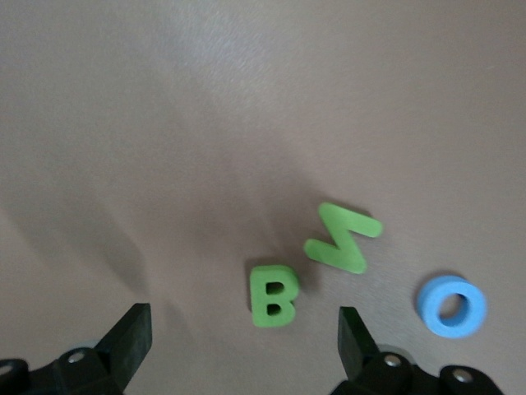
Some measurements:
Looking through the camera, the small green letter at 274,284 is about 6.6 inches away.
Measured end to end, the small green letter at 274,284 is approximately 1.3 inches.
The breadth of the small green letter at 274,284 is about 0.9 inches.
